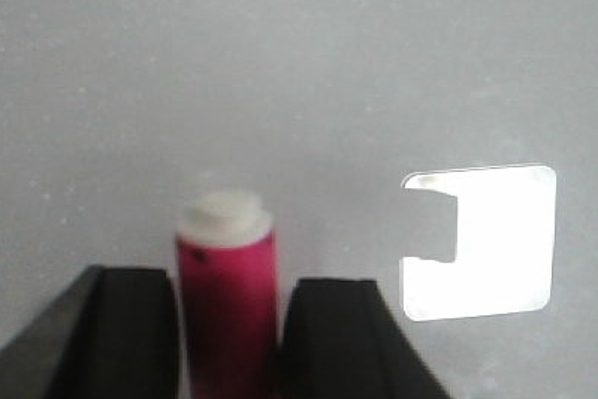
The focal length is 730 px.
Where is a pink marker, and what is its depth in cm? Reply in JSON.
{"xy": [226, 238], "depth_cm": 10.3}
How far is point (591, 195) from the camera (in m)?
0.13
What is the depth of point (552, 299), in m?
0.13
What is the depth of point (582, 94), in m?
0.12
